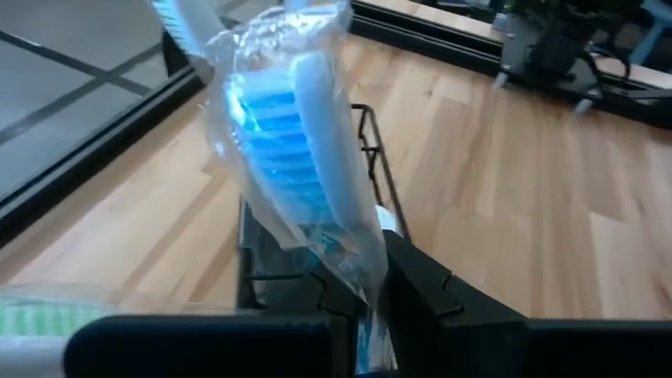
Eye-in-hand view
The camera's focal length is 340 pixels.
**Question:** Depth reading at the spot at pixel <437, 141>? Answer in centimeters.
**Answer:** 35.7 cm

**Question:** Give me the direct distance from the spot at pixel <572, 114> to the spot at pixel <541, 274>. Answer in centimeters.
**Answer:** 26.3 cm

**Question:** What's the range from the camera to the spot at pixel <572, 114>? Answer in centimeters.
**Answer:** 42.2 cm

